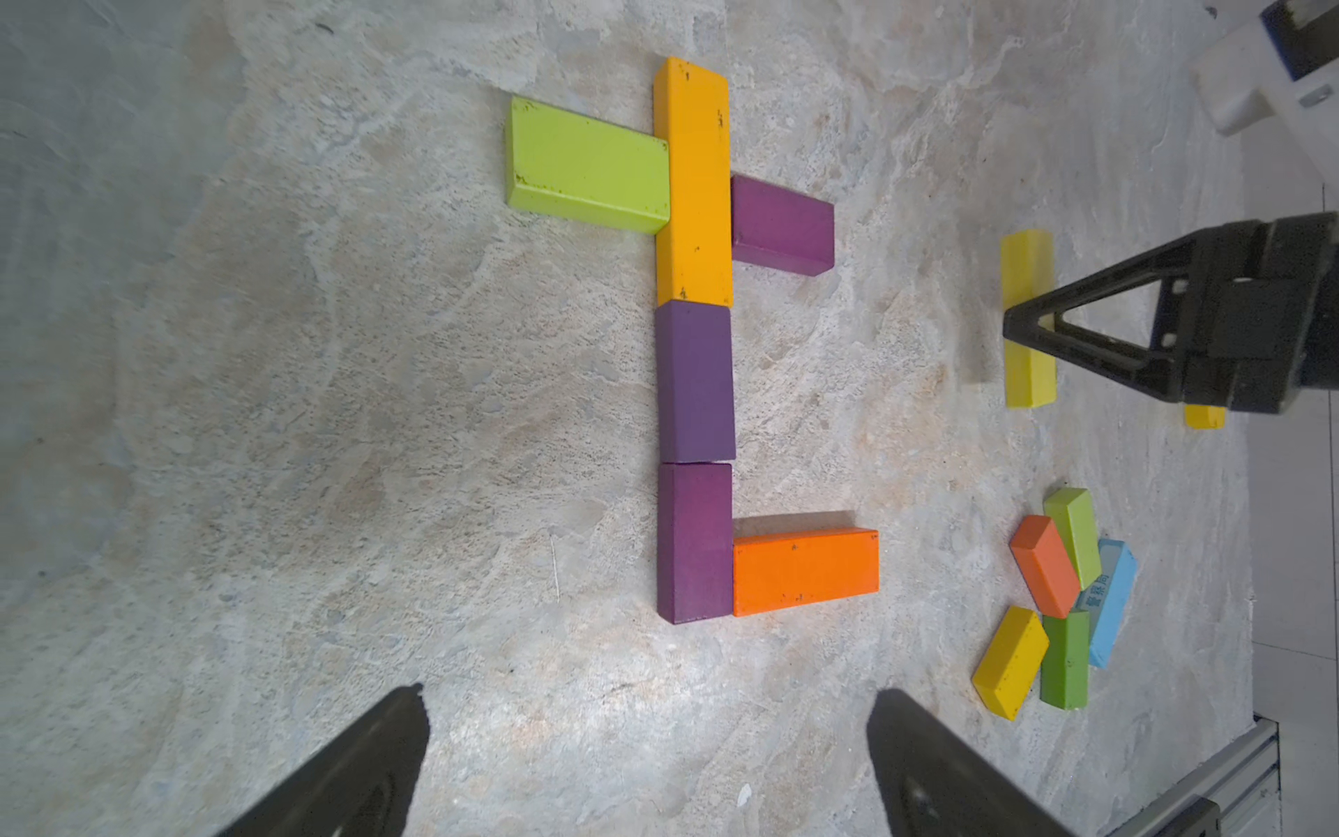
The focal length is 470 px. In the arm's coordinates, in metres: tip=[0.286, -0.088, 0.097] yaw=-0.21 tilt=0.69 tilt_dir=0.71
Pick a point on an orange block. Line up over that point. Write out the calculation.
Orange block: at (797, 568)
Going straight down, the gripper lands at: (546, 601)
Offset right in the picture ≈ 0.107 m
Offset up in the picture ≈ 0.004 m
Picture right, in the arm's axes = (cos(yaw), sin(yaw)) = (cos(-0.21), sin(-0.21)) = (0.978, -0.208)
Picture up, in the arm's axes = (-sin(yaw), cos(yaw)) = (0.208, 0.978)
Move = offset right × picture right + offset up × picture up = 0.107 × (0.978, -0.208) + 0.004 × (0.208, 0.978) = (0.105, -0.018) m
Target = tip + move = (0.286, -0.088) + (0.105, -0.018) = (0.391, -0.106) m
Length of the move = √(0.105² + (-0.018)²) = 0.107 m
Lined up to begin with (within 0.02 m)? 0.107 ≥ 0.02, so no
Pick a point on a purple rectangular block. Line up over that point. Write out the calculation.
Purple rectangular block: at (694, 373)
Going straight down, the gripper lands at: (546, 601)
Offset right in the picture ≈ 0.054 m
Offset up in the picture ≈ 0.081 m
Picture right, in the arm's axes = (cos(yaw), sin(yaw)) = (cos(-0.21), sin(-0.21)) = (0.978, -0.208)
Picture up, in the arm's axes = (-sin(yaw), cos(yaw)) = (0.208, 0.978)
Move = offset right × picture right + offset up × picture up = 0.054 × (0.978, -0.208) + 0.081 × (0.208, 0.978) = (0.070, 0.068) m
Target = tip + move = (0.286, -0.088) + (0.070, 0.068) = (0.356, -0.020) m
Length of the move = √(0.070² + 0.068²) = 0.098 m
Lined up to begin with (within 0.02 m)? 0.098 ≥ 0.02, so no
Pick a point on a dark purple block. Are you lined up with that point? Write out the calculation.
Dark purple block: at (783, 224)
Going straight down, the gripper lands at: (546, 601)
Offset right in the picture ≈ 0.099 m
Offset up in the picture ≈ 0.146 m
Picture right, in the arm's axes = (cos(yaw), sin(yaw)) = (cos(-0.21), sin(-0.21)) = (0.978, -0.208)
Picture up, in the arm's axes = (-sin(yaw), cos(yaw)) = (0.208, 0.978)
Move = offset right × picture right + offset up × picture up = 0.099 × (0.978, -0.208) + 0.146 × (0.208, 0.978) = (0.127, 0.122) m
Target = tip + move = (0.286, -0.088) + (0.127, 0.122) = (0.413, 0.034) m
Length of the move = √(0.127² + 0.122²) = 0.176 m
Lined up (within 0.02 m)? 0.176 ≥ 0.02, so no
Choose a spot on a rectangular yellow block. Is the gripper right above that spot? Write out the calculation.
Rectangular yellow block: at (690, 94)
Going straight down, the gripper lands at: (546, 601)
Offset right in the picture ≈ 0.050 m
Offset up in the picture ≈ 0.186 m
Picture right, in the arm's axes = (cos(yaw), sin(yaw)) = (cos(-0.21), sin(-0.21)) = (0.978, -0.208)
Picture up, in the arm's axes = (-sin(yaw), cos(yaw)) = (0.208, 0.978)
Move = offset right × picture right + offset up × picture up = 0.050 × (0.978, -0.208) + 0.186 × (0.208, 0.978) = (0.088, 0.172) m
Target = tip + move = (0.286, -0.088) + (0.088, 0.172) = (0.374, 0.084) m
Length of the move = √(0.088² + 0.172²) = 0.193 m
Lined up (within 0.02 m)? 0.193 ≥ 0.02, so no
